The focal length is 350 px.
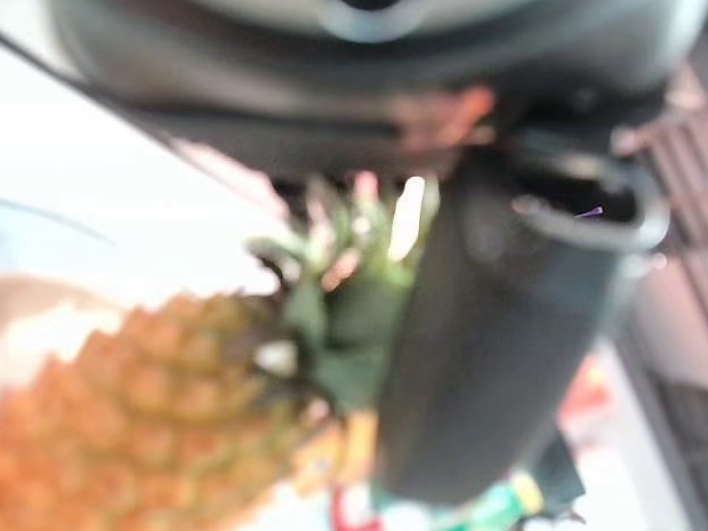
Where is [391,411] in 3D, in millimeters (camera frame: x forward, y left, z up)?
(67, -7, -29)

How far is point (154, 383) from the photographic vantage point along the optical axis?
12.3 centimetres

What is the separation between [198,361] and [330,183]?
8.4cm

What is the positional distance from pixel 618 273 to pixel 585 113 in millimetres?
24

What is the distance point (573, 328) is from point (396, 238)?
0.048m

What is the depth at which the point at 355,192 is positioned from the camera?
8.5 cm

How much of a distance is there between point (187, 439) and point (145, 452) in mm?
14

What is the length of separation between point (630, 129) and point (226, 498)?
0.488ft

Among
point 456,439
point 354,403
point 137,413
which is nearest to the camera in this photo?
point 456,439

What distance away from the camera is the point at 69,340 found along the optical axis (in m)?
0.174

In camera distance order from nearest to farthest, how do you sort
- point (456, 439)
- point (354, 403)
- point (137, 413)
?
point (456, 439), point (354, 403), point (137, 413)

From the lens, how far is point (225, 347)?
0.127 metres

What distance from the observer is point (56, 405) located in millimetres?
121

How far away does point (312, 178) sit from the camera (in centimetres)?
7.0

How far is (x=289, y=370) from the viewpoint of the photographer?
95 millimetres

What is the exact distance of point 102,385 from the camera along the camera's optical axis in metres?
0.124

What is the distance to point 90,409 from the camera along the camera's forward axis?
0.121 m

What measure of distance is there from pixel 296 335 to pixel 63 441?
0.094 meters

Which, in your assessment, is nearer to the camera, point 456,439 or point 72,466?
point 456,439

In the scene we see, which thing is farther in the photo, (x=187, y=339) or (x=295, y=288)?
(x=187, y=339)

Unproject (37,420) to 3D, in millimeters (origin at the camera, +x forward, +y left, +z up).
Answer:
(118, 106, -52)

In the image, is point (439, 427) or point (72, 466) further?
point (72, 466)

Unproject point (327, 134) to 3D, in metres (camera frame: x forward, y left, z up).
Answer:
(0.056, 0.004, 0.021)
